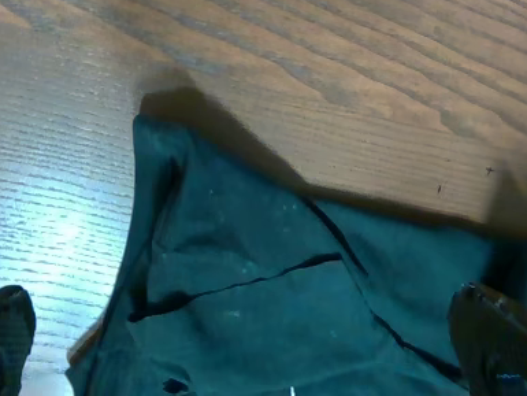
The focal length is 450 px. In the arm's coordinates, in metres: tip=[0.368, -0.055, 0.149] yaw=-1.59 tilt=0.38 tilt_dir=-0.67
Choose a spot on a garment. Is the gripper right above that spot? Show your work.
Garment: pixel (286, 288)
Where the gripper would land: (176, 176)
Gap right in the picture: about 0.061 m
Gap up in the picture: about -0.067 m
Picture right, in the arm's axes = (cos(yaw), sin(yaw)) = (cos(-1.59), sin(-1.59)) = (-0.019, -1.000)
Picture up, in the arm's axes = (-sin(yaw), cos(yaw)) = (1.000, -0.019)
Move = gap right * picture right + gap up * picture up = 0.061 * (-0.019, -1.000) + (-0.067) * (1.000, -0.019) = (-0.068, -0.060) m
Target = tip + move = (0.368, -0.055) + (-0.068, -0.060) = (0.300, -0.115) m
Length of the move = sqrt((-0.068)^2 + (-0.060)^2) = 0.091 m
Lined up (within 0.02 m)? 0.091 >= 0.02, so no
